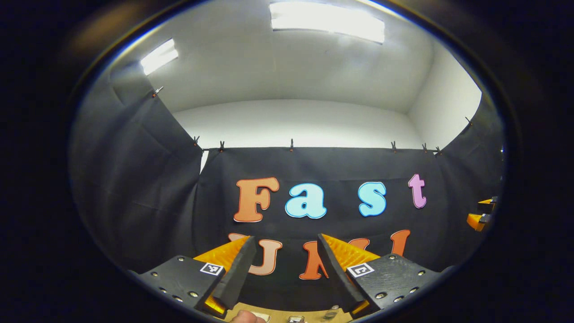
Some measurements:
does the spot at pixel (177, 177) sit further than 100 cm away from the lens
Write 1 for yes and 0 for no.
0
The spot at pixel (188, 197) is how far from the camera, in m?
0.571 m
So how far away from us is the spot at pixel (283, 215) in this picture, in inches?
23.5 in
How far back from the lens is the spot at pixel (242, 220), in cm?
60.0 cm
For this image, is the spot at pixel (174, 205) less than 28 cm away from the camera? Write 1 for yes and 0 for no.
0
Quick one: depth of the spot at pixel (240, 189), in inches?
25.5 in
